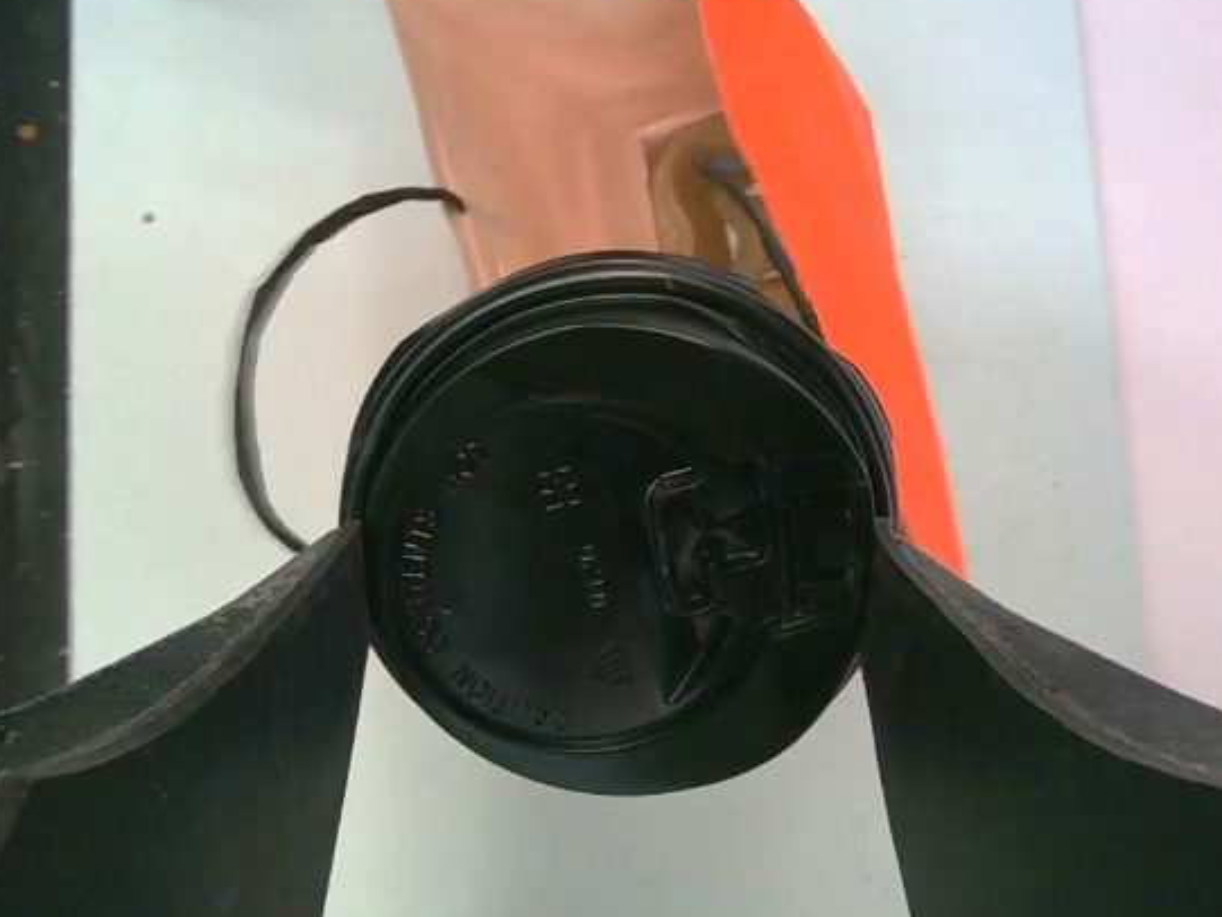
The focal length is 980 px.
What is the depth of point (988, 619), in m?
0.105
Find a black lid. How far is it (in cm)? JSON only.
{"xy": [620, 525], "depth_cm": 14.5}
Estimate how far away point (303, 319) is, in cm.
41.7
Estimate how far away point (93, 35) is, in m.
0.385
